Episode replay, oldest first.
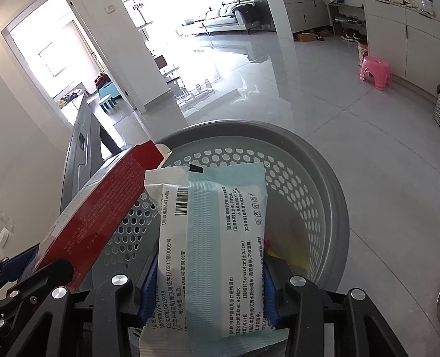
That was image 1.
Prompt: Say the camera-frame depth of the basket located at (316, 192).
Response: The basket located at (316, 192) sits about 6.5 inches away.

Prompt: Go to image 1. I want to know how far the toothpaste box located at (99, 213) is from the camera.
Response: Roughly 5.3 inches.

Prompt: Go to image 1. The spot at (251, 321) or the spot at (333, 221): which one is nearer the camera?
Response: The spot at (251, 321) is closest.

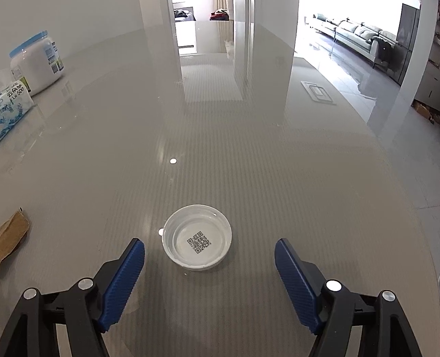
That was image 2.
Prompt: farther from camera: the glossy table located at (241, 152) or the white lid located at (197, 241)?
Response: The glossy table is the more distant one.

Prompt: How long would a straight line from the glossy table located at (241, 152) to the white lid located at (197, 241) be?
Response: Looks like 3.4 inches.

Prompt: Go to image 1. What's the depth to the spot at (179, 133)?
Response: The depth is 10.4 inches.

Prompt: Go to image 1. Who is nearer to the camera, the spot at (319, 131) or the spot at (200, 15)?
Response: Looks like the spot at (319, 131).

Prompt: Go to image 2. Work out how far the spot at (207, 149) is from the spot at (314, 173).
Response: ~3.6 inches

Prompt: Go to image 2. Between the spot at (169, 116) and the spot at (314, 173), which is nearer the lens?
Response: The spot at (314, 173).

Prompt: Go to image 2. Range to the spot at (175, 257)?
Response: Somewhere near 4.3 inches.

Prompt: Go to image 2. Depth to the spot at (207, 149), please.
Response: 6.9 inches.

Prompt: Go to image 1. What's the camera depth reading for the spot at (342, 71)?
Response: About 66.3 inches from the camera.

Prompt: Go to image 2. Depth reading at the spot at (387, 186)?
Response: It's 5.8 inches away.

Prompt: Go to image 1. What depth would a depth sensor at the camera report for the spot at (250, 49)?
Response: Roughly 110.2 inches.

